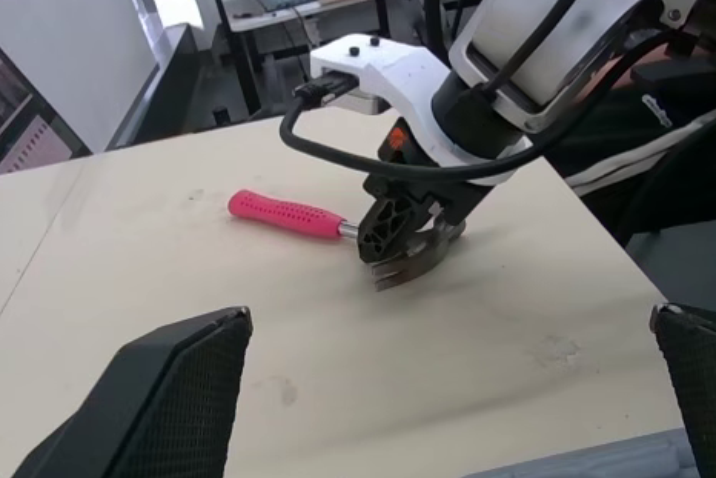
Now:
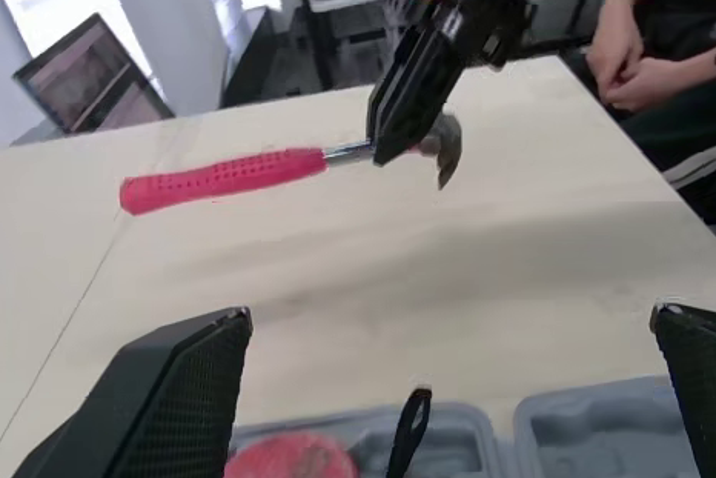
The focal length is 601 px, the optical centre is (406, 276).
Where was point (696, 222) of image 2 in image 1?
[624, 257]
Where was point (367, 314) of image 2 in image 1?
[284, 382]
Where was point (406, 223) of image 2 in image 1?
[325, 272]
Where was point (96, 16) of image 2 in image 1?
out of view
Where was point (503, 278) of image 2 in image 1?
[428, 333]
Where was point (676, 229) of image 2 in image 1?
[604, 267]
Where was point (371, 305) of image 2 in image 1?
[287, 371]
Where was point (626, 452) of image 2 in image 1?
out of view
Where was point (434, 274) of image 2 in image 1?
[355, 331]
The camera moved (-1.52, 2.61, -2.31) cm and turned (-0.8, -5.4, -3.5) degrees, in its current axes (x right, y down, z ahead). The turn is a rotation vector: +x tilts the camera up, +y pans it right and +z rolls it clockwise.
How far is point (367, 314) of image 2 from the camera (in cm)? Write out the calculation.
Match in image 1: (284, 382)
Lens distortion: small
With the camera's turn undone = (284, 382) rotated by (0.8, 5.4, 3.5) degrees = (336, 366)
Parallax in y = 366 − 314 = 52 px
Pixels from centre = 366 − 276 = 90 px
Depth = (focal length × move down − pixels from centre × move ahead) ÷ parallax = (601 × 2.61 − 90 × (-2.31)) ÷ 52 = (1568.61 − (-207.9)) ÷ 52 = 1776.51 ÷ 52 = 34.2 cm
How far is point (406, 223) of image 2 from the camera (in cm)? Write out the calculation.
Match in image 1: (325, 272)
Lens distortion: small
With the camera's turn undone = (325, 272) rotated by (0.8, 5.4, 3.5) degrees = (383, 260)
Parallax in y = 260 − 223 = 37 px
Pixels from centre = 260 − 276 = -16 px
Depth = (focal length × move down − pixels from centre × move ahead) ÷ parallax = (601 × 2.61 − (-16) × (-2.31)) ÷ 37 = (1568.61 − 36.96) ÷ 37 = 1531.65 ÷ 37 = 41.4 cm
